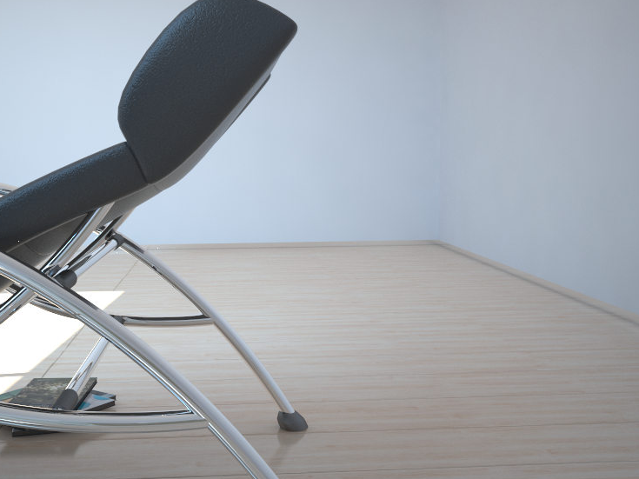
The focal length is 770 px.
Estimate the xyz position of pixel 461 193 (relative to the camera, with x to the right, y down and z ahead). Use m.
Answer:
(1.01, -0.33, 5.61)

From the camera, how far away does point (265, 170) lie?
6004 mm

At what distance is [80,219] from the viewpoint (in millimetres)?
1291

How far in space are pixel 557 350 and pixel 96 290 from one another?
2411mm

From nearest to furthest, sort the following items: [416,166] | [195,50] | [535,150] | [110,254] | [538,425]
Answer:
[195,50]
[538,425]
[535,150]
[110,254]
[416,166]

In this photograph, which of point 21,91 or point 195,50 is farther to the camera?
point 21,91

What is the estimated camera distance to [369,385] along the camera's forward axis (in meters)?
2.39

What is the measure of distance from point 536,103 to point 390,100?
1934 millimetres

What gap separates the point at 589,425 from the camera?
80.8 inches

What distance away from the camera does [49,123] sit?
5.76 metres

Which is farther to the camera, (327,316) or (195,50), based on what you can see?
(327,316)

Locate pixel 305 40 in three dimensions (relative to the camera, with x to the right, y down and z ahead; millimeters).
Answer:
(-109, -1529, 5938)

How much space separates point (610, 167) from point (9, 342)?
8.68ft

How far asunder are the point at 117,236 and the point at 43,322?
1.66 metres

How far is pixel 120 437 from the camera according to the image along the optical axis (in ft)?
6.31

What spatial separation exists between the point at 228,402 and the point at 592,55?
2.47m

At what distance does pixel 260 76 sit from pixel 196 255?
14.8 feet

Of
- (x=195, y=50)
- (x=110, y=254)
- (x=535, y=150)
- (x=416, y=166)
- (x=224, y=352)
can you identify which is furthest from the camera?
(x=416, y=166)

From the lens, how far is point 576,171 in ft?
12.5

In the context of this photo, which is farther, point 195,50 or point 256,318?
point 256,318

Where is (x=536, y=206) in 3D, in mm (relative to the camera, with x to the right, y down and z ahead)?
(1184, -180, 4293)

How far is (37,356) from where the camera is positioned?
2709mm

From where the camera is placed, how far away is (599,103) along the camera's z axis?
358cm
